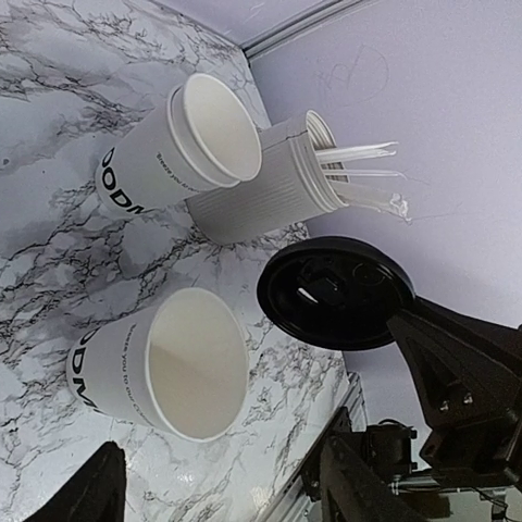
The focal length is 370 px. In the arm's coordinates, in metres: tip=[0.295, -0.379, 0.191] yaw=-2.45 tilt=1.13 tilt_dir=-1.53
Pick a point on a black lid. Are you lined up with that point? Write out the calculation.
Black lid: at (332, 290)
Going straight down, the gripper lands at: (3, 416)
Offset right in the picture ~ 0.107 m
Offset up in the picture ~ 0.076 m
Picture right, in the arm's axes = (cos(yaw), sin(yaw)) = (cos(-2.45), sin(-2.45)) = (-0.770, -0.638)
Picture up, in the arm's axes = (-sin(yaw), cos(yaw)) = (0.638, -0.770)
Move = offset right * picture right + offset up * picture up = 0.107 * (-0.770, -0.638) + 0.076 * (0.638, -0.770) = (-0.034, -0.127) m
Goal = tip + move = (0.295, -0.379) + (-0.034, -0.127) = (0.261, -0.506) m
Distance to move = sqrt((-0.034)**2 + (-0.127)**2) = 0.131 m
Lined up (within 0.02 m)? 0.131 >= 0.02, so no
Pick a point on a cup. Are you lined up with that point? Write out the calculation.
Cup: at (164, 369)
Going straight down, the gripper lands at: (3, 416)
Offset right in the picture ~ 0.109 m
Offset up in the picture ~ 0.044 m
Picture right, in the arm's axes = (cos(yaw), sin(yaw)) = (cos(-2.45), sin(-2.45)) = (-0.770, -0.638)
Picture up, in the arm's axes = (-sin(yaw), cos(yaw)) = (0.638, -0.770)
Move = offset right * picture right + offset up * picture up = 0.109 * (-0.770, -0.638) + 0.044 * (0.638, -0.770) = (-0.056, -0.103) m
Goal = tip + move = (0.295, -0.379) + (-0.056, -0.103) = (0.239, -0.482) m
Distance to move = sqrt((-0.056)**2 + (-0.103)**2) = 0.117 m
Lined up (within 0.02 m)? 0.117 >= 0.02, so no
